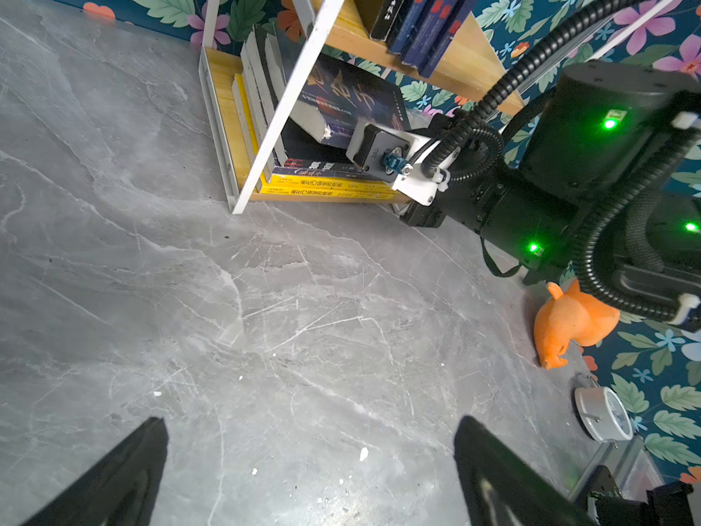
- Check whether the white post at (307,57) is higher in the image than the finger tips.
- Yes.
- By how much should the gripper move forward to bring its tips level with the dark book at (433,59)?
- Approx. 17.9 cm.
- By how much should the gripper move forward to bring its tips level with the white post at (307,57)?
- Approx. 15.8 cm.
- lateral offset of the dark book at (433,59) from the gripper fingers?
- 8.7 cm right.
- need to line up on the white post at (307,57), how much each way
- 0.0 cm left, then 11.5 cm up.
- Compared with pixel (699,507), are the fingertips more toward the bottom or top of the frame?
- Top.
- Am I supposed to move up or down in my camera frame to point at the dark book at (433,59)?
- Up.
